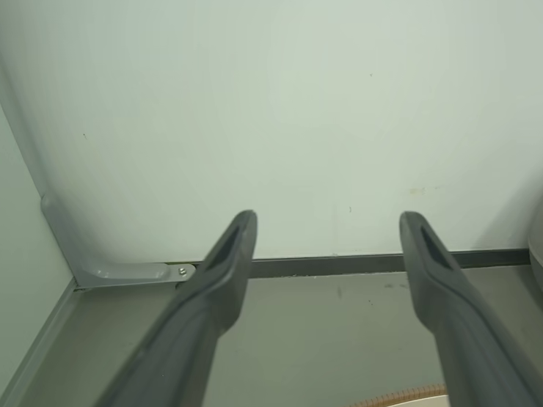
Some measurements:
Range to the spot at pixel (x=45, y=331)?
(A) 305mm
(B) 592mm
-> B
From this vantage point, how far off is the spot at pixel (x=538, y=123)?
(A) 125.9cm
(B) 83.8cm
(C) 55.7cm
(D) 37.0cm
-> C
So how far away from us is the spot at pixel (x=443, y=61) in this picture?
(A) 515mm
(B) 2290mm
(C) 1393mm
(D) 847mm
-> A
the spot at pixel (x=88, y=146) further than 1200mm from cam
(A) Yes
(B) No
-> B
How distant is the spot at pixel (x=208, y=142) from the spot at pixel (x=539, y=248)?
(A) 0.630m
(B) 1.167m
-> A
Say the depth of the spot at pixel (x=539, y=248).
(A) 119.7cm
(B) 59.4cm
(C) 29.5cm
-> B
